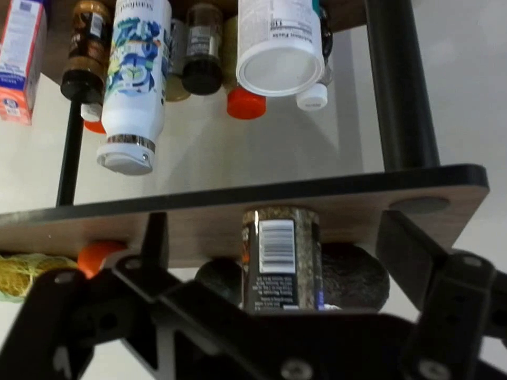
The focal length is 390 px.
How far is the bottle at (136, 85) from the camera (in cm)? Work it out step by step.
True span ≈ 7.0 cm
Edge pixels: (106, 82), (164, 89)
Apparent span = √((164 - 106)² + (89 - 82)²) = 58 px
Distance from the camera = focal length × true span / apparent span = 390 × 7.0 / 58 = 47.1 cm
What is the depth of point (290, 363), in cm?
7.0
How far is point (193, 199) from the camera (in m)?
0.268
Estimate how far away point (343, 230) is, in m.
0.306
